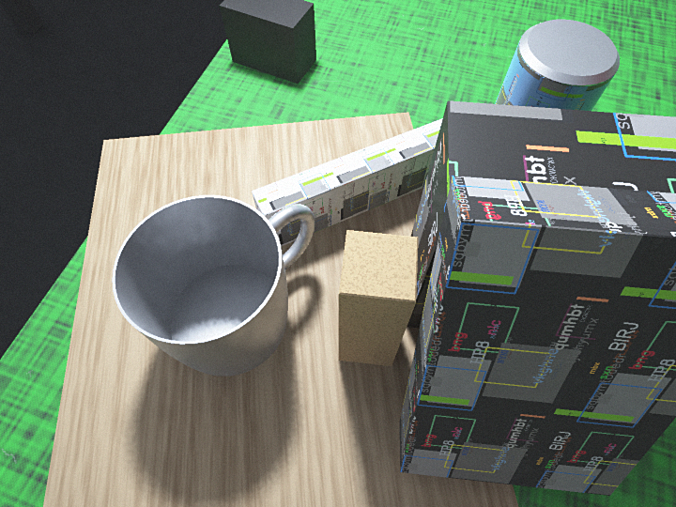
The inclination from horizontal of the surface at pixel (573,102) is 90°.
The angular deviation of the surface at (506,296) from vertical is 24°.
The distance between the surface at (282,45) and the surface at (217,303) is 25.5 cm.
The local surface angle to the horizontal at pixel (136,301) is 89°.
